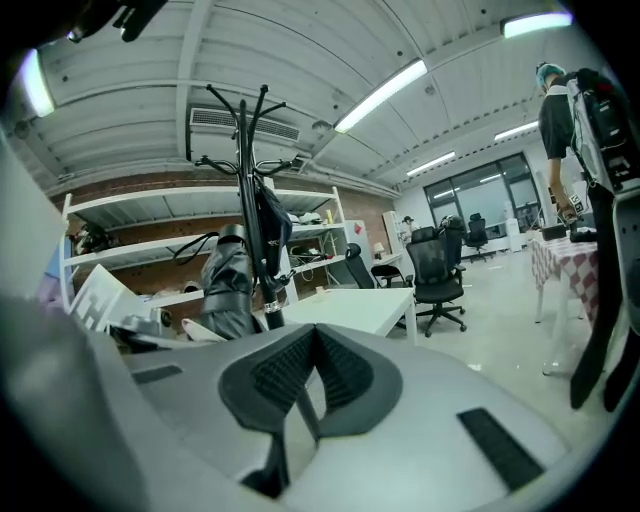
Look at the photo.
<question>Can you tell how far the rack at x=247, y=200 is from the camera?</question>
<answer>37.8cm</answer>
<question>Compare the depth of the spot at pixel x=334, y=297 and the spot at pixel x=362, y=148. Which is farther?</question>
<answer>the spot at pixel x=362, y=148</answer>
